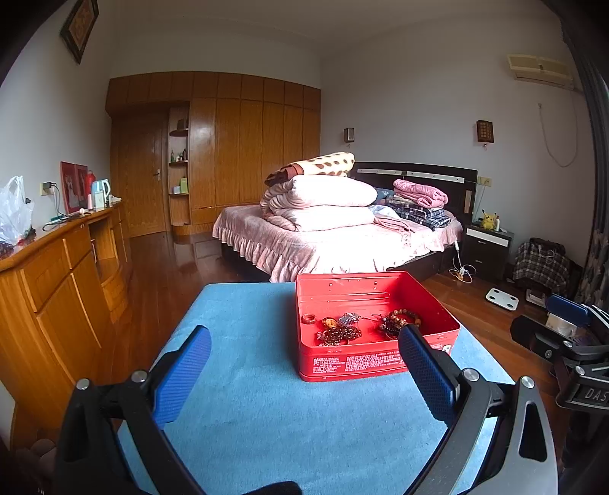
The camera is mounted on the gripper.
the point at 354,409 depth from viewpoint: 24.5 centimeters
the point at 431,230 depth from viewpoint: 165.9 centimeters
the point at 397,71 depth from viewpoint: 223.9 centimeters
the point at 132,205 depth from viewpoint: 293.8 centimeters
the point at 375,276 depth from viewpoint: 49.2 centimeters
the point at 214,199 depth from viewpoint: 320.8 centimeters
